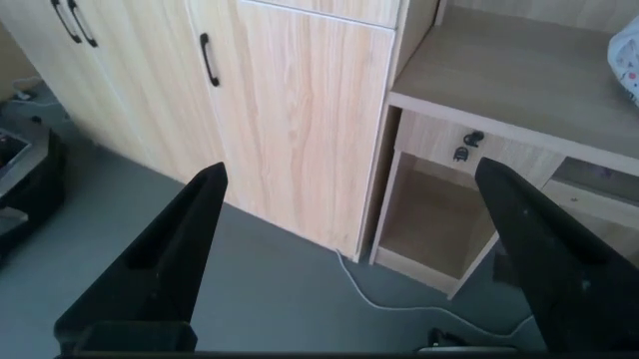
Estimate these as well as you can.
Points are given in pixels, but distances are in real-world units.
distance between the point at (79, 218) and the point at (130, 65) = 66.7 centimetres
depth order the point at (68, 100) vs the point at (550, 219) - farther = the point at (68, 100)
camera proximity the point at (130, 65) vs the point at (79, 218) = the point at (130, 65)
camera depth of the point at (280, 74) = 67.7 centimetres
distance from camera to the point at (275, 220) = 111.2 centimetres
